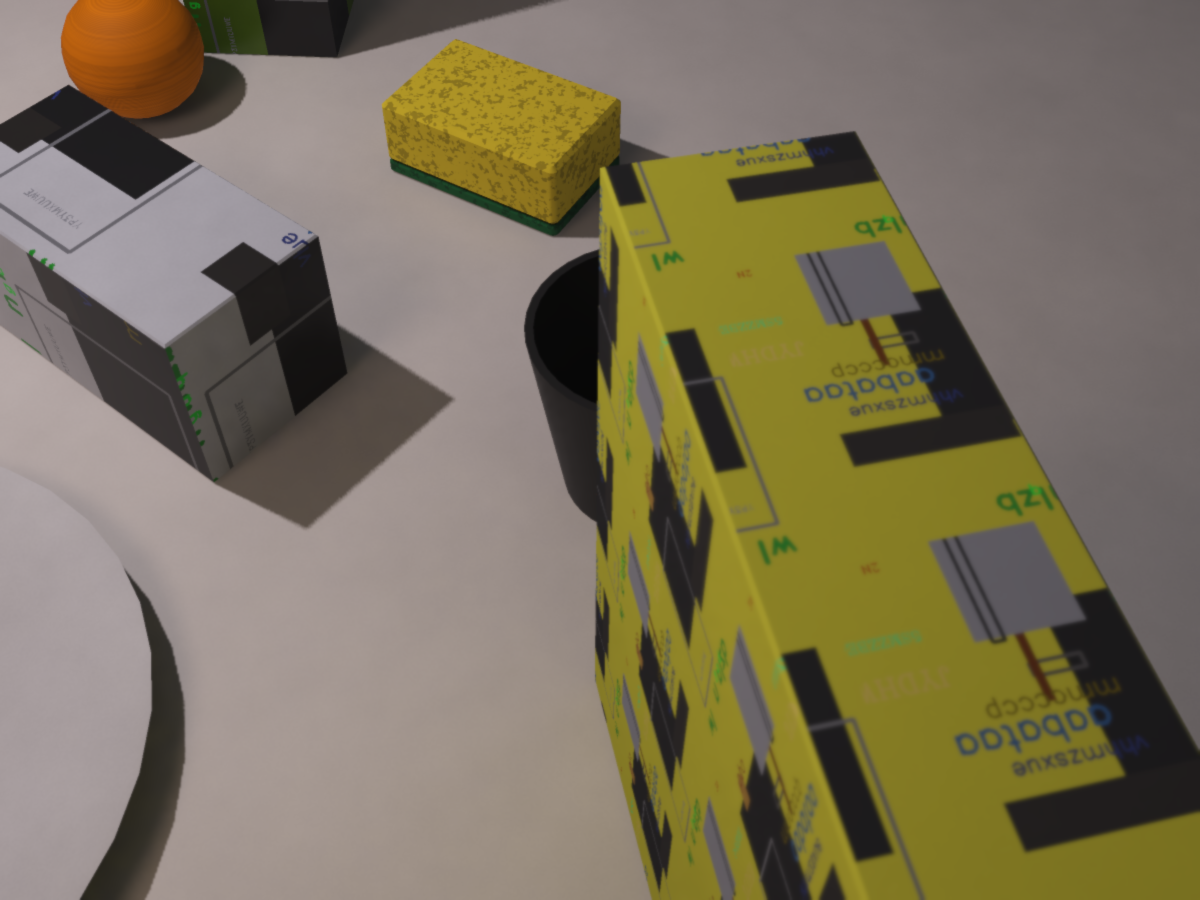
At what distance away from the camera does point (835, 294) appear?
0.807 ft

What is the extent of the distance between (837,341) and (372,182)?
39.5 cm

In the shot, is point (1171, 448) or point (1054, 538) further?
point (1171, 448)

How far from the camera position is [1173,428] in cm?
50.7

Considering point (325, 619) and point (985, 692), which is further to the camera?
point (325, 619)

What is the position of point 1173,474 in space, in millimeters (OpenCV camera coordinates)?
(214, 9, 493)

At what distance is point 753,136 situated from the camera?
2.016 ft

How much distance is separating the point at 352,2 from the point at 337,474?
11.98 inches

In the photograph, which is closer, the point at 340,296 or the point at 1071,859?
the point at 1071,859

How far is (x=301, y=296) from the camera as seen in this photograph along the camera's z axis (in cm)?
47.2

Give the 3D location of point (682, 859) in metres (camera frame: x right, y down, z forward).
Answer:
(0.020, 0.099, 0.320)

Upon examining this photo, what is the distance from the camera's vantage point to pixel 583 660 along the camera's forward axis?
0.442 metres

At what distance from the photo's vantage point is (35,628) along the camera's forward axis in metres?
0.436

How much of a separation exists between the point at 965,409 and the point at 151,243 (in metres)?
0.324

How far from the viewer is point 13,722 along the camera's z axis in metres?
0.420

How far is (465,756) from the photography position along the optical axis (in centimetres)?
42.0

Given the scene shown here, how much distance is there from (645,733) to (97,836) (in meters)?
0.168

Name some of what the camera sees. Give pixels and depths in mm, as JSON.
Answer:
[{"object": "box", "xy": [160, 282], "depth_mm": 447}]
